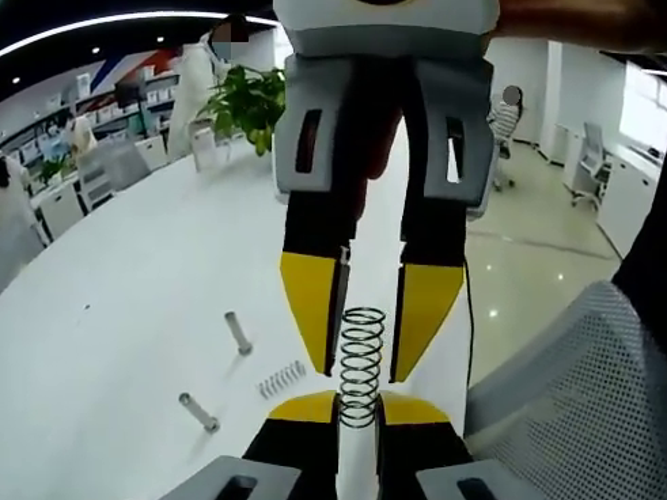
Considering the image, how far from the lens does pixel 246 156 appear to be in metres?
1.024

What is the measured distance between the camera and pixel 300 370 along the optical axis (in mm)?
276

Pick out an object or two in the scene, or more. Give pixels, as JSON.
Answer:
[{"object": "spring", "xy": [359, 360]}]

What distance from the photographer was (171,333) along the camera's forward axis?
1.065ft

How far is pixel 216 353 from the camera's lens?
0.297 meters

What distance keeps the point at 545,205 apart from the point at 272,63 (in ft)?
17.965

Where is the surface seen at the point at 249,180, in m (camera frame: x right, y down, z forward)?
(-0.243, -0.199, 0.782)

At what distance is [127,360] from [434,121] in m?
0.409

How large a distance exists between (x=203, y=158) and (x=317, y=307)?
3.258 feet

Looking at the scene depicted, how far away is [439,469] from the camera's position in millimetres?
50

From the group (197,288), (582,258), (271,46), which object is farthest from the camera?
(271,46)

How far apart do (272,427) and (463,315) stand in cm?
30.2

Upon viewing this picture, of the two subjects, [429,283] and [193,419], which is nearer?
[429,283]

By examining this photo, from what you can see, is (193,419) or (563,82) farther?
(563,82)

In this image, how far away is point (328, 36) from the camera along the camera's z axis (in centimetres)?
8.5

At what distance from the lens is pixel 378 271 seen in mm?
402

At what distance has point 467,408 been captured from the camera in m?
0.228

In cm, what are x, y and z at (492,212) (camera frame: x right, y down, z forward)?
(138.2, -34.2, 223.1)
